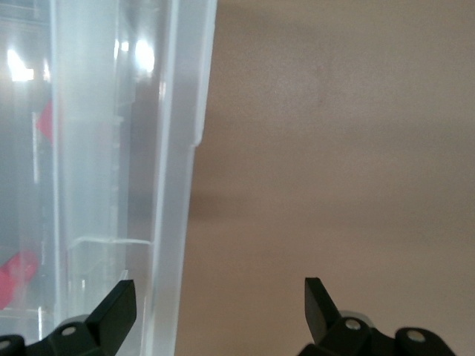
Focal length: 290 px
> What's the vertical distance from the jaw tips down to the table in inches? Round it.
The drop is 6 in.
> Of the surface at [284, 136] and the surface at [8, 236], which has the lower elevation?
It's the surface at [284, 136].
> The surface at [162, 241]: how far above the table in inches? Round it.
It's 5 in up.
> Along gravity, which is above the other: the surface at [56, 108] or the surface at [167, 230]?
The surface at [167, 230] is higher.
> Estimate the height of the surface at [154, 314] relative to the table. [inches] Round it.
It's 5 in up.
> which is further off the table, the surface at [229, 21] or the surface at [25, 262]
The surface at [25, 262] is higher.
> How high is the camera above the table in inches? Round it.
It's 12 in up.
